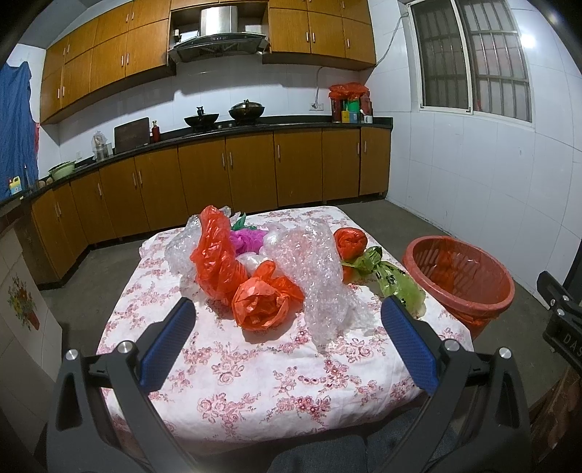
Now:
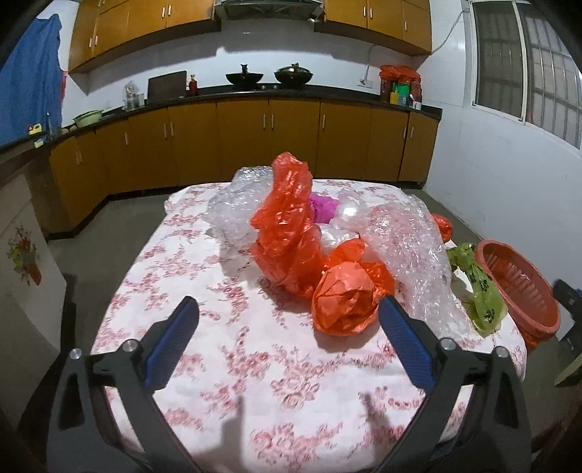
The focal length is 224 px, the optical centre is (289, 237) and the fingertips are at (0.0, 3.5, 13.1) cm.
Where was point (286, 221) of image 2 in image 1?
[208, 255]
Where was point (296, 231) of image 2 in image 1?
[216, 261]
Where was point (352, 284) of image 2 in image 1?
[251, 291]
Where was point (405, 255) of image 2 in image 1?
[300, 267]
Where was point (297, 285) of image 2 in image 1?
[226, 299]
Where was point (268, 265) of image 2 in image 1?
[206, 287]
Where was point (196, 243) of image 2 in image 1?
[163, 279]
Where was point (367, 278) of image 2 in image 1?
[267, 287]
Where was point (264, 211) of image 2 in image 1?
[196, 250]
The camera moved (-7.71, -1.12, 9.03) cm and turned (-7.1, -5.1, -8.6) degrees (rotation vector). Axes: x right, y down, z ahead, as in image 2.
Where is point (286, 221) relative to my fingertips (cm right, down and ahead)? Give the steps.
Same point in image 1: (208, 255)
Lens distortion: too large to triangulate
Depth by eye ≈ 19.8 cm
Right of the camera = (x - centre x) × depth / focal length = (286 - 289) × 19.8 / 224 = -0.3 cm
Down from the camera = (y - centre y) × depth / focal length = (221 - 237) × 19.8 / 224 = -1.4 cm
Offset = (right, down, depth) - fingertips = (-0.3, -1.4, 19.8) - (0.0, 3.5, 13.1) = (-0.3, -4.9, 6.7) cm
Is that point where the fingertips would close? no
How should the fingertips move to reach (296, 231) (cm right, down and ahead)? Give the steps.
Same point in image 1: (216, 261)
Lens distortion: too large to triangulate
Depth by eye ≈ 19.9 cm
Right of the camera = (x - centre x) × depth / focal length = (296 - 289) × 19.9 / 224 = 0.6 cm
Down from the camera = (y - centre y) × depth / focal length = (231 - 237) × 19.9 / 224 = -0.5 cm
Offset = (right, down, depth) - fingertips = (0.6, -0.5, 19.9) - (0.0, 3.5, 13.1) = (0.6, -4.0, 6.8) cm
Is that point where the fingertips would close? no
